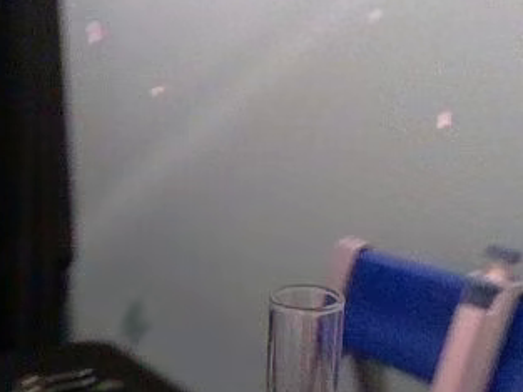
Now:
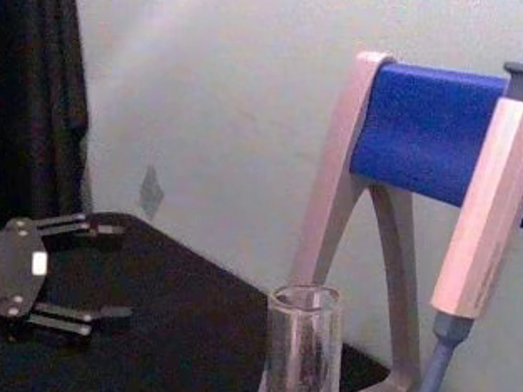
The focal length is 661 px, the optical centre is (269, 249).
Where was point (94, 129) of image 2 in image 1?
[80, 261]
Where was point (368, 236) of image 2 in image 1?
[344, 384]
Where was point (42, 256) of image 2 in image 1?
out of view
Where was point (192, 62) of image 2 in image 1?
[181, 212]
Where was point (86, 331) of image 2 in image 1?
out of view
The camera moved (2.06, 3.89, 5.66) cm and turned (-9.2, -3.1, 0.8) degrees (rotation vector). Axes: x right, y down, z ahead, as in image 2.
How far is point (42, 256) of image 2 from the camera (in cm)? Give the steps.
Same point in image 1: out of view, so can't triangulate
Depth by eye ≈ 41.9 cm
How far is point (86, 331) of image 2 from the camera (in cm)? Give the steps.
Same point in image 1: out of view, so can't triangulate
Depth by eye ≈ 39.0 cm
